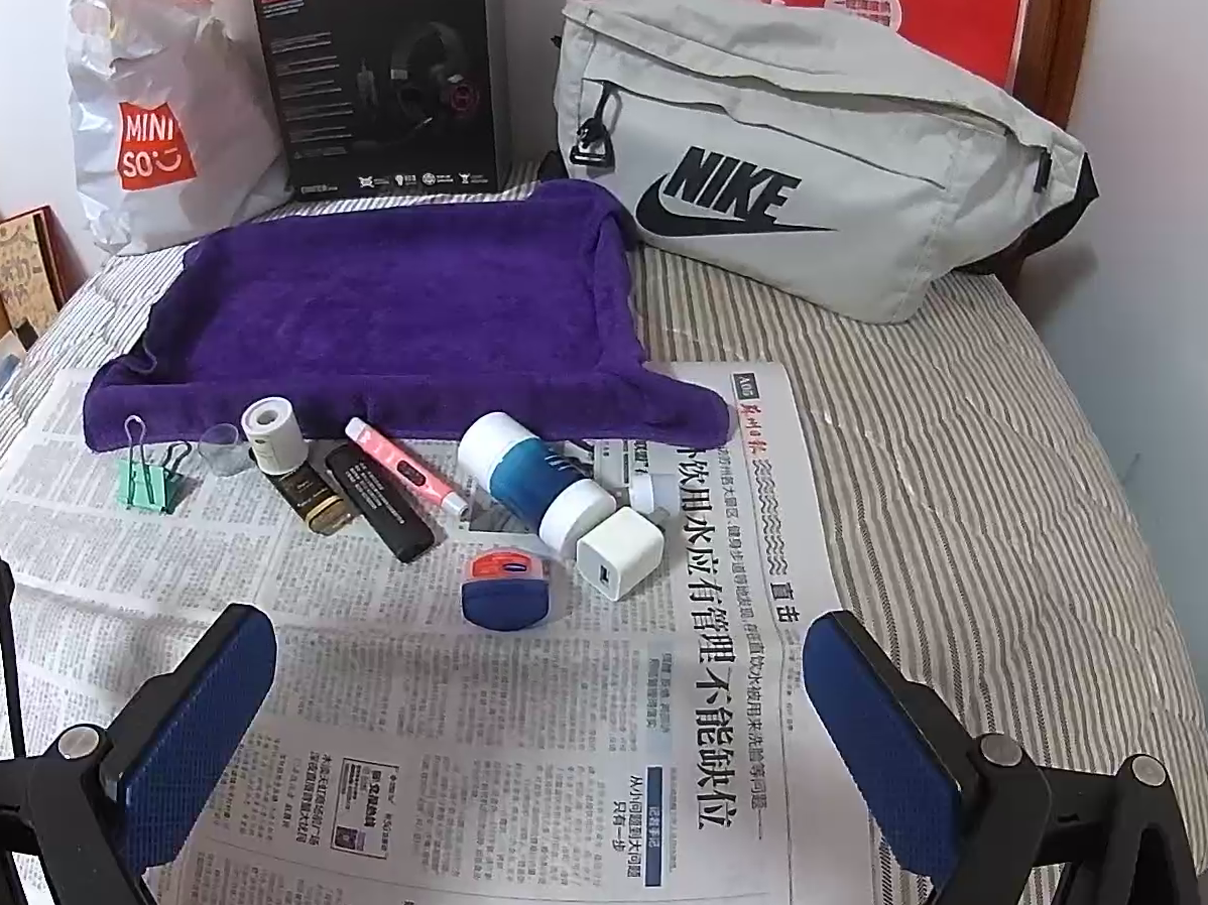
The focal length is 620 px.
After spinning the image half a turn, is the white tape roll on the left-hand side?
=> No
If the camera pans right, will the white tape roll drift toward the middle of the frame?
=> No
